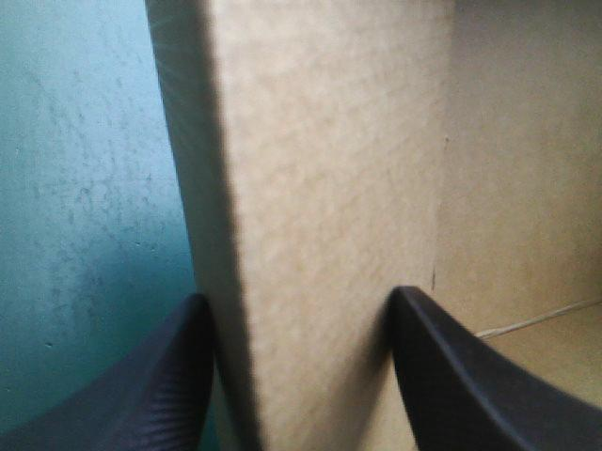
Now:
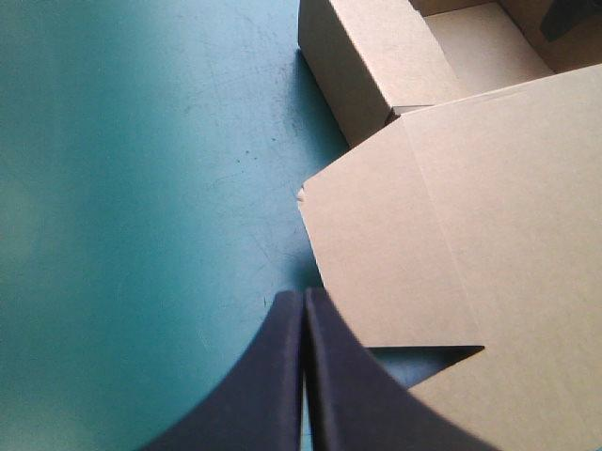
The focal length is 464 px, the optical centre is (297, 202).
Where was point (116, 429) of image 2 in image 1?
out of view
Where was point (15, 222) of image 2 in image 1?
out of view
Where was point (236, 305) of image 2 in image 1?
out of view
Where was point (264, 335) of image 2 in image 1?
on the gripper
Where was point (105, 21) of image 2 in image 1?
out of view
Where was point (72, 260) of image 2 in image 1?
out of view
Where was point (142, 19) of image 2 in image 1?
out of view
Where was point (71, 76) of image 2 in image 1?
out of view
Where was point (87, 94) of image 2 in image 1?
out of view
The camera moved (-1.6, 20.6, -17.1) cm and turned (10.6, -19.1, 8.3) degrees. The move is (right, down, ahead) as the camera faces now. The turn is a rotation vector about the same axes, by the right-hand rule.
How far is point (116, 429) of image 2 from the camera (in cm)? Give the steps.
Match in image 1: out of view, so can't triangulate
Depth by eye: about 32.5 cm
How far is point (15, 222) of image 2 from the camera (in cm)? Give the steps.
Match in image 1: out of view, so can't triangulate
Depth by eye: about 39.0 cm
